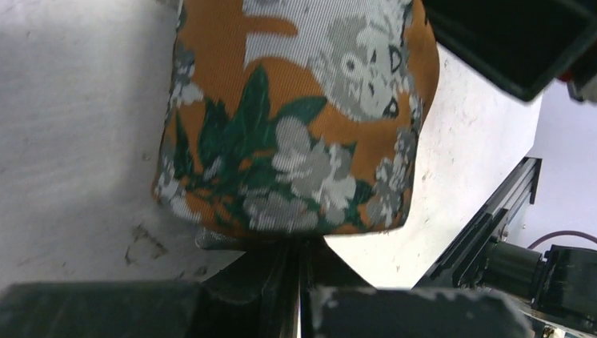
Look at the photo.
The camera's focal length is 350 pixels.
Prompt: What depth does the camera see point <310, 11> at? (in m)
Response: 0.072 meters

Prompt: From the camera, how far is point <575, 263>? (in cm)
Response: 34.9 centimeters

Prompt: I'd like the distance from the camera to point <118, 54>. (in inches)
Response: 3.6 inches

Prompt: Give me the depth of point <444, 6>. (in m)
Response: 0.100 meters

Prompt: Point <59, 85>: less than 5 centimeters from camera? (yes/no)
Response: no

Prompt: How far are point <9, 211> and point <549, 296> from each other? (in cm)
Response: 45.1 centimeters

